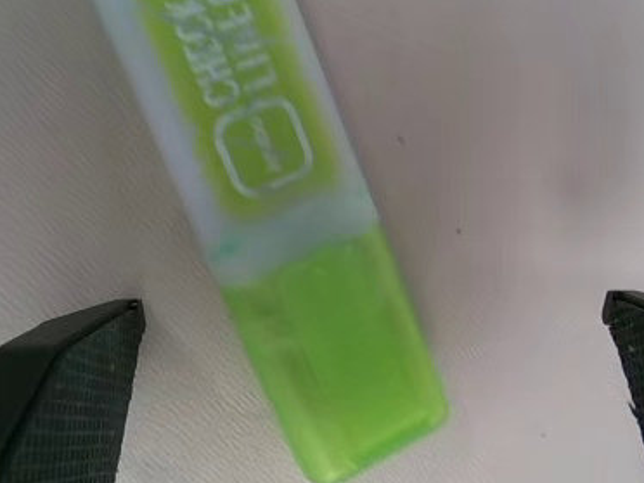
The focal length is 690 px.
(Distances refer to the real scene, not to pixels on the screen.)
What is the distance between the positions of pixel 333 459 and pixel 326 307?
0.02m

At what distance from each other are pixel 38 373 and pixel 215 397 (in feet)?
0.12

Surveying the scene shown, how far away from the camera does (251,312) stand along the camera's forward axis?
9.6cm

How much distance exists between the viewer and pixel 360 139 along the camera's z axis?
3.99 inches

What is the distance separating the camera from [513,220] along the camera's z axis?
11.1cm

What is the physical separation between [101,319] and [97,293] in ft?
0.05

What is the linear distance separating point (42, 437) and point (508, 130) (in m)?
0.08

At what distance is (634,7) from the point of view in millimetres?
115

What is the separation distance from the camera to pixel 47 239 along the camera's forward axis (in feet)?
0.31

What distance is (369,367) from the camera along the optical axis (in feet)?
0.32

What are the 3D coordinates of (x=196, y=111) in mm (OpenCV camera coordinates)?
(-16, -17, 90)

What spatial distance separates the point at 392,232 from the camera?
104 millimetres

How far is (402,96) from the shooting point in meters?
0.10

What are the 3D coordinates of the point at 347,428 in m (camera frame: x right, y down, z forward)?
(0.004, 0.027, 0.100)

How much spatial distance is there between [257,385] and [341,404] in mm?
13

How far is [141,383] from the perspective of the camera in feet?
0.32

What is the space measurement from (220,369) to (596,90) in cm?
7.6

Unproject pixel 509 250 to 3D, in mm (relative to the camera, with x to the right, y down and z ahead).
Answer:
(30, 1, 111)
